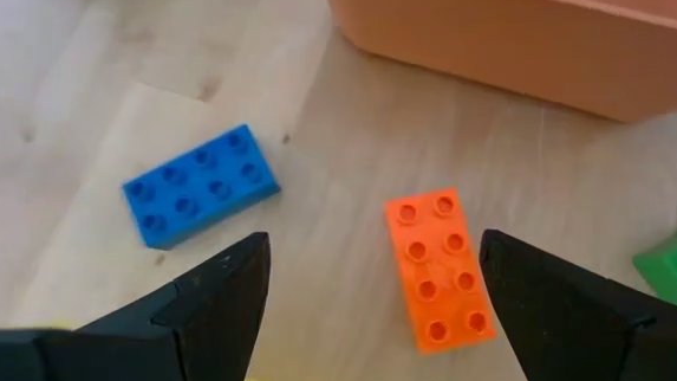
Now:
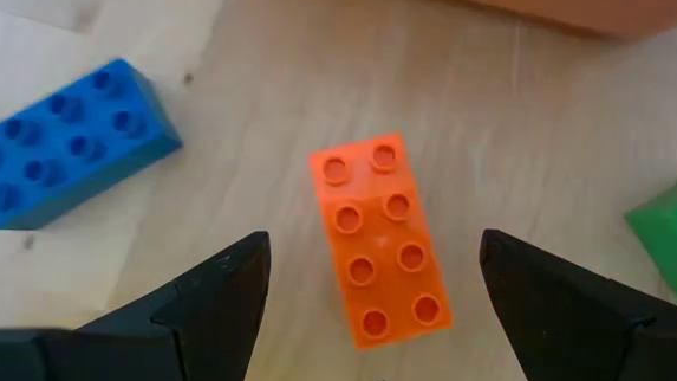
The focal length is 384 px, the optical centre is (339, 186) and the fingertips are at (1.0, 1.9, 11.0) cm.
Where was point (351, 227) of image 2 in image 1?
[420, 257]
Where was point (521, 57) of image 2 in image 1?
[545, 132]
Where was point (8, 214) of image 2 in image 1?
[159, 236]
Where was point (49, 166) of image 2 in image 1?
[193, 201]
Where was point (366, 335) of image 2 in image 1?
[431, 339]
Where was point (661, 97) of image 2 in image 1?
[656, 168]
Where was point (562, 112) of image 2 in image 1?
[579, 177]
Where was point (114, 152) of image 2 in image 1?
[237, 193]
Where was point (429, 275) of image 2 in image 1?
[479, 296]
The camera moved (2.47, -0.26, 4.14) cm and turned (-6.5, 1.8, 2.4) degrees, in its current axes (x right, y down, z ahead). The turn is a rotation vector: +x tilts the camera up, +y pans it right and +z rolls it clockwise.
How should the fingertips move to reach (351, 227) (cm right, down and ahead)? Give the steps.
Match in image 1: (420, 257)
Lens distortion: small
With the camera's turn undone = (420, 257) rotated by (6.5, -1.8, -2.4) degrees = (408, 209)
Parallax in x = 408 - 351 = 57 px
Pixels from centre = 408 - 339 = 69 px
Depth = (focal length * move right - pixels from centre * move ahead) / parallax = (384 * 2.47 - 69 * 4.14) / 57 = (948.48 - 285.66) / 57 = 662.82 / 57 = 11.6 cm
Right of the camera = (x - centre x) * depth / focal length = (351 - 339) * 11.6 / 384 = 0.4 cm
Down from the camera = (y - centre y) * depth / focal length = (227 - 186) * 11.6 / 384 = 1.2 cm
Offset = (right, down, depth) - fingertips = (0.4, 1.2, 11.6) - (1.0, 1.9, 11.0) = (-0.6, -0.7, 0.6) cm
Between the fingers? maybe
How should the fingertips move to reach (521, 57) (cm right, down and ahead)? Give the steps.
Match in image 1: (545, 132)
Lens distortion: small
With the camera's turn undone = (545, 132) rotated by (6.5, -1.8, -2.4) degrees = (531, 79)
Parallax in y = 79 - 57 = 22 px
Pixels from centre = 79 - 186 = -107 px
Depth = (focal length * move down - pixels from centre * move ahead) / parallax = (384 * (-0.26) - (-107) * 4.14) / 22 = (-99.84 - (-442.98)) / 22 = 343.14 / 22 = 15.6 cm
Right of the camera = (x - centre x) * depth / focal length = (521 - 339) * 15.6 / 384 = 7.4 cm
Down from the camera = (y - centre y) * depth / focal length = (57 - 186) * 15.6 / 384 = -5.2 cm
Offset = (right, down, depth) - fingertips = (7.4, -5.2, 15.6) - (1.0, 1.9, 11.0) = (6.4, -7.1, 4.6) cm
Between the fingers? no
